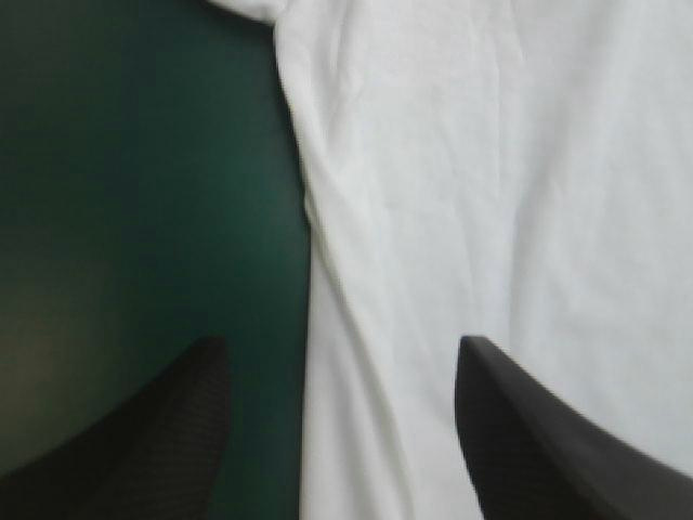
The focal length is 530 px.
Tool tip moves 2.4 inches along its heading. Still short of the T-shirt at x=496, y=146 afterwards? yes
Tell me the sideways distance I'd have to cover to line up with the T-shirt. Answer in inches. right by 2.6
For the T-shirt, give the up-or-down offset from the gripper's boresight in the wrist image. Answer in inches. up by 1.0
